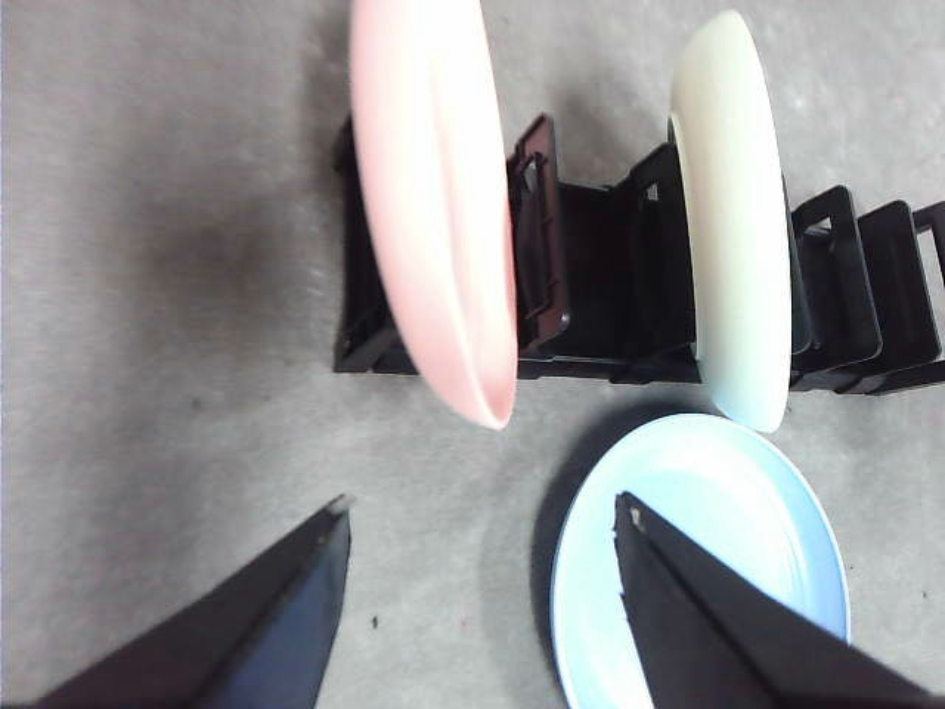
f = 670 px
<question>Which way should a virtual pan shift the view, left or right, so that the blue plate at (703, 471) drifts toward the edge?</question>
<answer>left</answer>
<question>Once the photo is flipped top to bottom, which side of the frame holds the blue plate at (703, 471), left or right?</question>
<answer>right</answer>
